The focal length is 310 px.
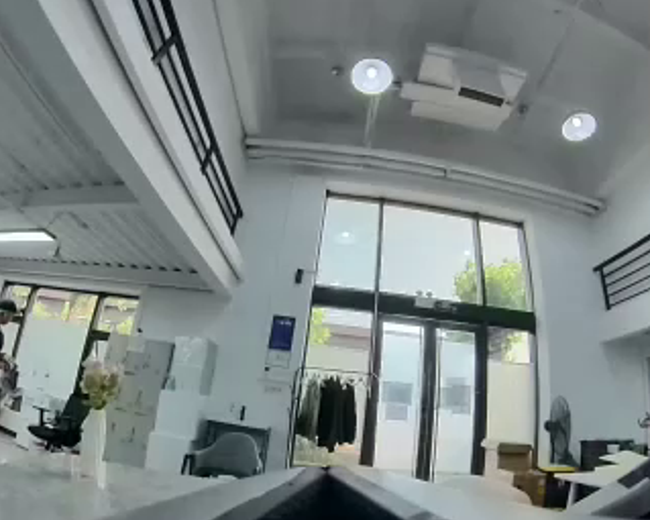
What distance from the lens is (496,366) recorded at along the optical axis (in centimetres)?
399.0

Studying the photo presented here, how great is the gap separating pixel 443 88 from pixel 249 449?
4.734 m

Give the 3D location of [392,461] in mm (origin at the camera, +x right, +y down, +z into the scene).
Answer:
(888, 2554, 3367)

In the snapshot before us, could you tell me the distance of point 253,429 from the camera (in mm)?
3074

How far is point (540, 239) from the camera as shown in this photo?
4683 millimetres

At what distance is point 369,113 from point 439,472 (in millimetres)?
5118

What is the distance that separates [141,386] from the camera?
3.025m

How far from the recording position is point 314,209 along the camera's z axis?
4.759m

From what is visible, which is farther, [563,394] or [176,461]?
[563,394]

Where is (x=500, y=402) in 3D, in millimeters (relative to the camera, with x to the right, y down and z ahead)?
(2530, 1945, 3742)

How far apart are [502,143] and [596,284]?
2.892m

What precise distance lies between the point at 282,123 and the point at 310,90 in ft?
2.464

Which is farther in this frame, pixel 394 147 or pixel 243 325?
pixel 394 147

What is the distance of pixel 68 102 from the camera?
1414mm

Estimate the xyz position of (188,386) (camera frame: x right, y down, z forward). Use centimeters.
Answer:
(-157.6, 140.6, 314.6)

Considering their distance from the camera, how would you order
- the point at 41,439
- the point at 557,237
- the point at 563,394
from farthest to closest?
the point at 557,237
the point at 563,394
the point at 41,439

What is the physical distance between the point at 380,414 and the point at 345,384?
0.785 metres

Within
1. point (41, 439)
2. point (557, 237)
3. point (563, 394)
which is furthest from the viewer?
point (557, 237)

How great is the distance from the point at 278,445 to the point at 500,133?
5830mm

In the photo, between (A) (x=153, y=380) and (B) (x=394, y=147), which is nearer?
(A) (x=153, y=380)

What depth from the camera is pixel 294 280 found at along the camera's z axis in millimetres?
4186

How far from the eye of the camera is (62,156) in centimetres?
212.7

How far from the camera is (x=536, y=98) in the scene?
4.128 m
